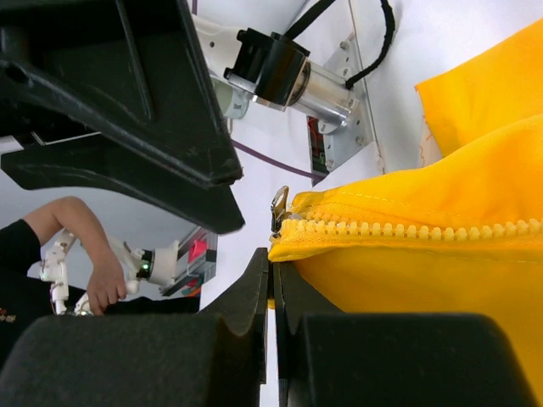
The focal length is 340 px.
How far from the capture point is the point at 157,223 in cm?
146.9

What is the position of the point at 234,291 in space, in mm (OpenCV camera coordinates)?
(-12, 24, 95)

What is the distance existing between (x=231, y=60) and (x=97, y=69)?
311 millimetres

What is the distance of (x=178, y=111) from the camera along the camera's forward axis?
11.4 cm

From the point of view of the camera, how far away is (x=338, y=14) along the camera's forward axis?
55.1 cm

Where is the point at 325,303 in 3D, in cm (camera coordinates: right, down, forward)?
(1.2, 2.5, 8.5)

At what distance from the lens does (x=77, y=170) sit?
0.157 m

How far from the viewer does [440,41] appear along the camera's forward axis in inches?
14.06

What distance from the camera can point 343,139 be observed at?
455mm

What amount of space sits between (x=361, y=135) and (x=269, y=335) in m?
0.370

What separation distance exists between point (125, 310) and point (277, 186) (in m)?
0.611

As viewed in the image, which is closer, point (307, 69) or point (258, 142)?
point (307, 69)

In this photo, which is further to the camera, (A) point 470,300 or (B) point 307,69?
(B) point 307,69

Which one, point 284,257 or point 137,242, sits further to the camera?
point 137,242

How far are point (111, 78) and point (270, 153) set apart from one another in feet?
1.799

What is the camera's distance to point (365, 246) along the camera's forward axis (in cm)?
13.0

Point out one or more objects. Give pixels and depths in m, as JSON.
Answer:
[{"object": "zipper teeth", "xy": [407, 229], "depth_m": 0.128}]

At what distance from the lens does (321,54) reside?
0.572m
